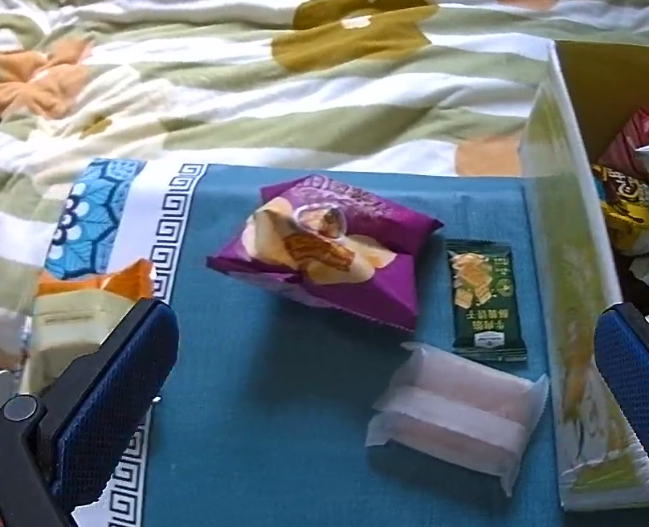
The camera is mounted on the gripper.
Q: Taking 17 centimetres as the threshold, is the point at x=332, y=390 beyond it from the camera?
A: Yes
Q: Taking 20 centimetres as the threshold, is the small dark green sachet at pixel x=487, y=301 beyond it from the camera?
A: Yes
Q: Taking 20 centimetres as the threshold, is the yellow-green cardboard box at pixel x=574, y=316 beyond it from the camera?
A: Yes
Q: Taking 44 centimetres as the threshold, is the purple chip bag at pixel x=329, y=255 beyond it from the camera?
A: No
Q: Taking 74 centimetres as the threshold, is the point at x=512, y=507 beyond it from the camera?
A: No
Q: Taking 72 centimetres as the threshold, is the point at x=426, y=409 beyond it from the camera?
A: No
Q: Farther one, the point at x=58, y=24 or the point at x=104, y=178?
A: Probably the point at x=58, y=24.
